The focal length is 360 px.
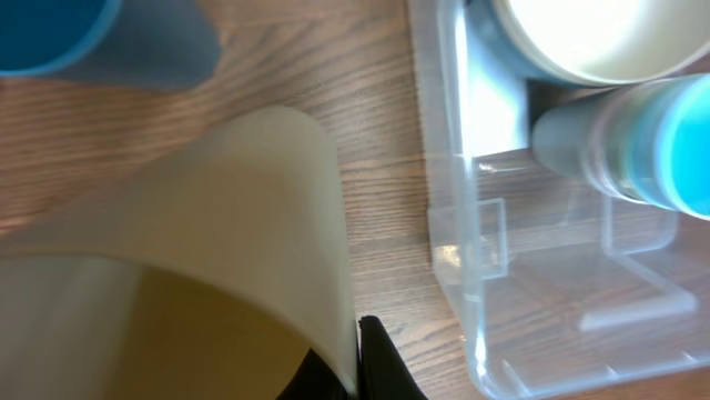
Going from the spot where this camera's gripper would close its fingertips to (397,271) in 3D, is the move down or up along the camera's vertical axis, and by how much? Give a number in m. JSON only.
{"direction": "down", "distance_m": 0.032}

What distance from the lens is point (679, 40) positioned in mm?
239

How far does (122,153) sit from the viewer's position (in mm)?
296

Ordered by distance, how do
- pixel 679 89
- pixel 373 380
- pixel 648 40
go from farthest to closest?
pixel 648 40 → pixel 679 89 → pixel 373 380

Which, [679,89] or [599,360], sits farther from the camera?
[599,360]

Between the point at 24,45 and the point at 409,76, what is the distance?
245 mm

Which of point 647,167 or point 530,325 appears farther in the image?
point 530,325

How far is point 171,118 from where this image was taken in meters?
0.294

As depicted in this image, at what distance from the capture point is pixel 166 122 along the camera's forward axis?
0.295m

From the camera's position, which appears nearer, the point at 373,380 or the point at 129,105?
the point at 373,380

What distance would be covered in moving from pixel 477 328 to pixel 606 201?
0.744 feet

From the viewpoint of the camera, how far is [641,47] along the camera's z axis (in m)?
0.255

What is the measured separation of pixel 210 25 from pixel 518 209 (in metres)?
0.305

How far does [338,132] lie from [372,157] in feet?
0.117

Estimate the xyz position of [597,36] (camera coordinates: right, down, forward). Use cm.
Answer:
(18.3, -12.5, 27.1)

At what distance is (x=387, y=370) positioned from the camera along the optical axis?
0.064 metres

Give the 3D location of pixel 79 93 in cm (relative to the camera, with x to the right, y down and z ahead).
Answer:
(-22.1, -8.5, 28.4)

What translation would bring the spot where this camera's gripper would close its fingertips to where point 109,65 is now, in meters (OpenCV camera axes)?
(-0.104, -0.092, 0.056)

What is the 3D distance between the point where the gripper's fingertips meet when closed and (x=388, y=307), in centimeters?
26.1

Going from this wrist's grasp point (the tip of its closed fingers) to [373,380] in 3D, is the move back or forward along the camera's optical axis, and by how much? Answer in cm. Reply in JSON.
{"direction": "back", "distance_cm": 3.4}

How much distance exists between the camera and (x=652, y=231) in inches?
13.90

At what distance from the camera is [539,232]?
1.123 feet

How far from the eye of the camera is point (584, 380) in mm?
218

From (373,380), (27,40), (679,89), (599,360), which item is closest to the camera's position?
(373,380)

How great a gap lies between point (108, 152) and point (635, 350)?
415 millimetres

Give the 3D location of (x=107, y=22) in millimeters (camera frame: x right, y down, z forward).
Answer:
(-90, -64, 128)
